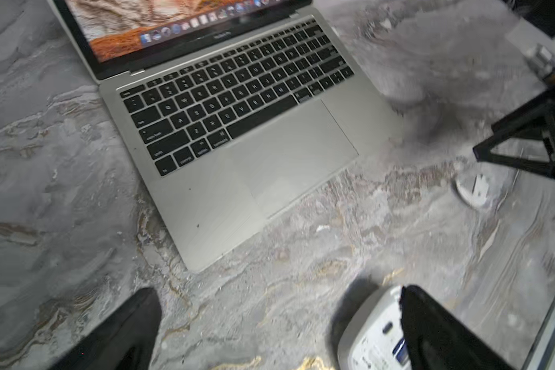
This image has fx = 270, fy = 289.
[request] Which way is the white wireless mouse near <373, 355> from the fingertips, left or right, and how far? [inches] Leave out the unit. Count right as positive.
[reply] +3.2
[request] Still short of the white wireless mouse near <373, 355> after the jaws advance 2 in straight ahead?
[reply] yes
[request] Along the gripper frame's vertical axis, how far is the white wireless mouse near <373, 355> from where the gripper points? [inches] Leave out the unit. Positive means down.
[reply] +6.7
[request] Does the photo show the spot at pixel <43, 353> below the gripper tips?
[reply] yes
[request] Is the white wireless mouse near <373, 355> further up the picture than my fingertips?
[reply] no
